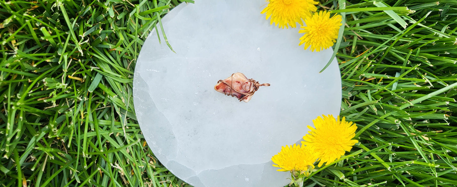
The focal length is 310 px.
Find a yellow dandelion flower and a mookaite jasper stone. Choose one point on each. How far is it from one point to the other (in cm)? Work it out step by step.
Yellow dandelion flower: pixel (330, 138), depth: about 21.9 cm
Mookaite jasper stone: pixel (236, 85), depth: about 22.3 cm
Gap across the image: about 7.8 cm
Depth gap = 22.3 - 21.9 = 0.4 cm
Distance = sqrt(gap across the image^2 + depth gap^2) = sqrt(7.8^2 + 0.4^2) = 7.8 cm
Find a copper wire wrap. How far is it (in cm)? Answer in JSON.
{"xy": [243, 87], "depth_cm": 22.4}
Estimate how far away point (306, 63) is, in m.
0.244
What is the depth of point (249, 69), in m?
0.242
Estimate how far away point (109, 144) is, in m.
0.251
